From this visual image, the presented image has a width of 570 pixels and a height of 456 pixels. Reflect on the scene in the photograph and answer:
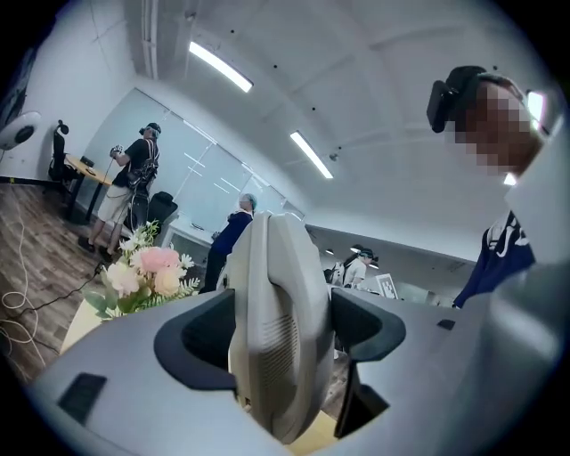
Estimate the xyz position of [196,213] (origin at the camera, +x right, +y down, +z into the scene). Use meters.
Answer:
(-1.743, -0.252, 2.381)

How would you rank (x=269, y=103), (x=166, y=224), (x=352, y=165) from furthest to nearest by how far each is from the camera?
1. (x=352, y=165)
2. (x=269, y=103)
3. (x=166, y=224)

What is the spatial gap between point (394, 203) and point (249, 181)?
356.4 cm

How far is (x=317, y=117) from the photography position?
239.0 cm

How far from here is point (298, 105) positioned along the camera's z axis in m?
2.24

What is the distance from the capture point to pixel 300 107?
2.27 meters

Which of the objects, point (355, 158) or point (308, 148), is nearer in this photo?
point (308, 148)

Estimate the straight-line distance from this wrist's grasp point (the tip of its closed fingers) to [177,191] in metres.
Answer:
2.92

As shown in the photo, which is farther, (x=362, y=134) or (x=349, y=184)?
(x=349, y=184)

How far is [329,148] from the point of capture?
10.090 ft

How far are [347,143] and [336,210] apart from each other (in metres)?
1.84

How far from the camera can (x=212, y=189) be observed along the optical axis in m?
2.50

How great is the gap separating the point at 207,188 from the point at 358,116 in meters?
3.30

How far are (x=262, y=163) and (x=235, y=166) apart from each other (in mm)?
688

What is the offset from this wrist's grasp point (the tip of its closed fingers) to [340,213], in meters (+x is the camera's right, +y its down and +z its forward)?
(1.582, -0.415, 3.533)

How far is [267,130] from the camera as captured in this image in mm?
2986

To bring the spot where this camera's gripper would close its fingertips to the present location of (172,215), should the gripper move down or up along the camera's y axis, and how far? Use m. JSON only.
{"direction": "up", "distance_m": 0.237}

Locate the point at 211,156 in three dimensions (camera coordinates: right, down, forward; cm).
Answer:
(-149.1, -142.7, 237.4)

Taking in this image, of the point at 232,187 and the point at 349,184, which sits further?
the point at 349,184

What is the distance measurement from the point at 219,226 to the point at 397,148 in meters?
4.16

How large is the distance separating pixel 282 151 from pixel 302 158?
0.61 m

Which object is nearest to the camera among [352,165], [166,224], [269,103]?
[166,224]

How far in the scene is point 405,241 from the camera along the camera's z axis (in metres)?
2.15

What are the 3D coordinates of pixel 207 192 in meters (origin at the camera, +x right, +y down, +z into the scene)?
(-1.553, -0.667, 2.443)

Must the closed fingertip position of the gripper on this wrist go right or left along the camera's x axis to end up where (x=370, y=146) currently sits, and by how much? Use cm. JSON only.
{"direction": "right", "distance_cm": 192.0}

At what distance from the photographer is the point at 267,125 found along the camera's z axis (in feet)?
9.71

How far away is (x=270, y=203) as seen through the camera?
339.4 centimetres
